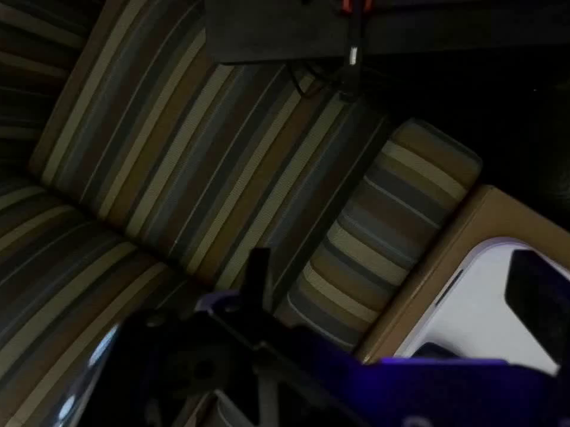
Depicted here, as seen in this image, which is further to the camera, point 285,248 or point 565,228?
point 285,248

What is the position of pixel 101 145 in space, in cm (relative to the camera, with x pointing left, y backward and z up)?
(35.1, -86.6, 13.2)

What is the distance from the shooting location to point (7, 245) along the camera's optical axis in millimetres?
753

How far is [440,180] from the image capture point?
0.56 meters

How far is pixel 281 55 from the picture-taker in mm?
484

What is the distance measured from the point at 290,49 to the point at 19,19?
490 millimetres

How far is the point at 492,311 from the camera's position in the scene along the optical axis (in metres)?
0.50

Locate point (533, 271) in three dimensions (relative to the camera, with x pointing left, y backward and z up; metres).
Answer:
(-0.081, -0.137, -0.019)

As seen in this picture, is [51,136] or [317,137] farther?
[51,136]

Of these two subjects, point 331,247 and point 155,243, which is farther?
point 155,243

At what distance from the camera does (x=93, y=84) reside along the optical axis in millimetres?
854

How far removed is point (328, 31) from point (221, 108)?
1.271 feet

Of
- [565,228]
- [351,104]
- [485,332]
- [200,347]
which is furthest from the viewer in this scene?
[351,104]

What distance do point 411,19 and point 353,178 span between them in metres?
0.36

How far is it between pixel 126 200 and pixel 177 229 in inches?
4.57

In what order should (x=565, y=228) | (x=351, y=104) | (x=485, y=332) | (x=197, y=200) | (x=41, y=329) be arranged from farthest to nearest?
(x=197, y=200), (x=351, y=104), (x=41, y=329), (x=565, y=228), (x=485, y=332)

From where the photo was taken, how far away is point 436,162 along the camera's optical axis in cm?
56.6

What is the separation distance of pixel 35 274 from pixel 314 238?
18.28 inches

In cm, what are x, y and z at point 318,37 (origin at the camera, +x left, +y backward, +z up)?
(-3.6, -46.2, 18.8)

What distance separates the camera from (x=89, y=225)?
0.85 metres

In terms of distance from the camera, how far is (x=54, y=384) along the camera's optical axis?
65.4cm

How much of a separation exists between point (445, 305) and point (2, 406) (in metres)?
0.63

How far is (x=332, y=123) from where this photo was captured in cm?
77.2
